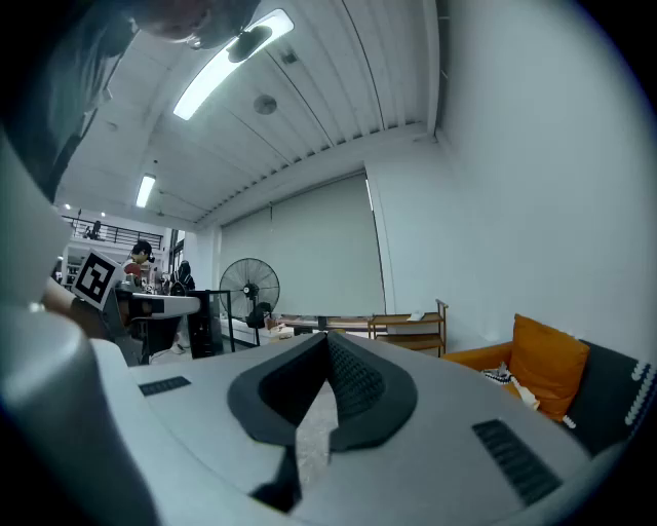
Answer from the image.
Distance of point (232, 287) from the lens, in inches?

Approximately 74.4in.

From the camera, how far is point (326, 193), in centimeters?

Approximately 217.4cm.

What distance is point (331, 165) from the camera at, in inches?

Approximately 76.0in.

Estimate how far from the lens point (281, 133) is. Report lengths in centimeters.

Approximately 158.3cm.

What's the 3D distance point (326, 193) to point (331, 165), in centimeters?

Approximately 39.7cm.

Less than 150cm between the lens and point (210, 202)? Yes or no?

No.

